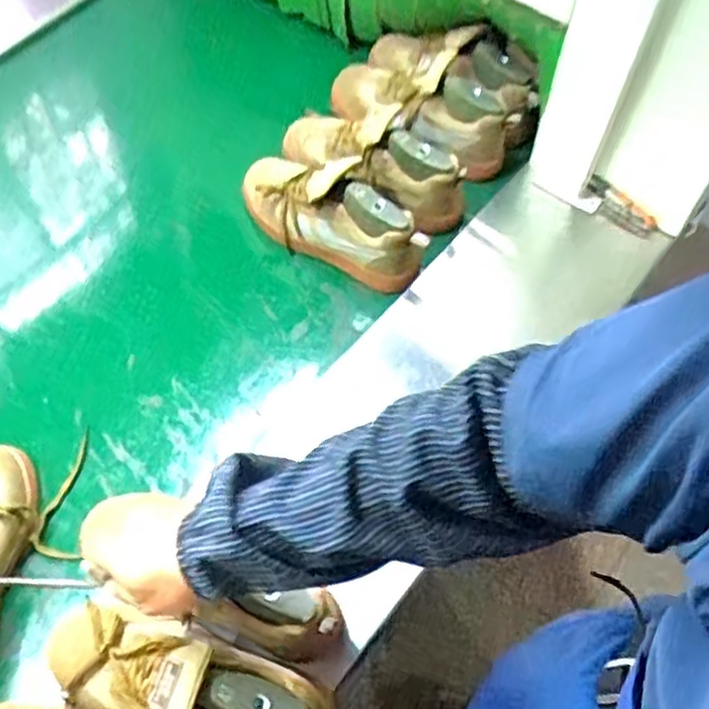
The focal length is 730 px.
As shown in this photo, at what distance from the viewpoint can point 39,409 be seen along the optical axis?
888mm

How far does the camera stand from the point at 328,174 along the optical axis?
0.909m

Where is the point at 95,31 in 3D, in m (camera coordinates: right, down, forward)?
(-0.471, -0.587, 1.361)

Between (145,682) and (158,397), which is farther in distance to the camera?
(158,397)

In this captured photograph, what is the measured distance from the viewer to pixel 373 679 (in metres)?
1.245

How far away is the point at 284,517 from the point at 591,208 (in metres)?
0.685

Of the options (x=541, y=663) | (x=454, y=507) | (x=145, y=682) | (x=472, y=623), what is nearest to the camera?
(x=454, y=507)

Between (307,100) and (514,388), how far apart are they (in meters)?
0.966

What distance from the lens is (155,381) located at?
89.6 cm

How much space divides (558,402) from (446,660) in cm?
96.0

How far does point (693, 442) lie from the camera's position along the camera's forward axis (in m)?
0.297

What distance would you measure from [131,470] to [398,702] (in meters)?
0.691

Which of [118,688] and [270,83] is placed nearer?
[118,688]

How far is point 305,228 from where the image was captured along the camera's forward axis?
0.944m

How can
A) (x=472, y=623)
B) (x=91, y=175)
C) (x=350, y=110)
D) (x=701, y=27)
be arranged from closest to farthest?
(x=701, y=27) → (x=350, y=110) → (x=472, y=623) → (x=91, y=175)

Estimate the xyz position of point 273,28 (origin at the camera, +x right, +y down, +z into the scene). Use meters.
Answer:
(-0.129, -0.520, 1.196)

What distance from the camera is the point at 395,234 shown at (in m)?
0.884

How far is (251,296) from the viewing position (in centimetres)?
94.1

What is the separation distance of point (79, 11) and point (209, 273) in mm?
710

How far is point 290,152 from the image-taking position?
1.021m

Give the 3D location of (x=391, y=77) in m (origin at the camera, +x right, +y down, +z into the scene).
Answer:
(0.050, -0.378, 1.018)

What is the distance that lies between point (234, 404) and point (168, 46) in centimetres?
77.6

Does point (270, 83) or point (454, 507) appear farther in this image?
point (270, 83)
